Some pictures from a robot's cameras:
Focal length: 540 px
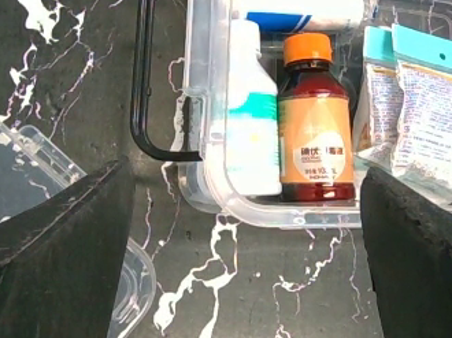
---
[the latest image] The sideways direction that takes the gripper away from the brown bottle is left.
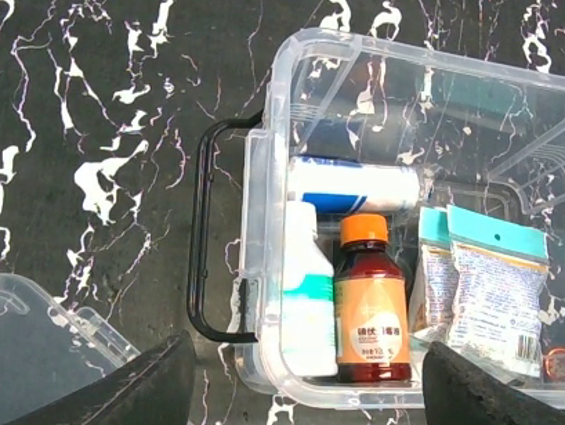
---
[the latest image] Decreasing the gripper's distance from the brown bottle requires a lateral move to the right.
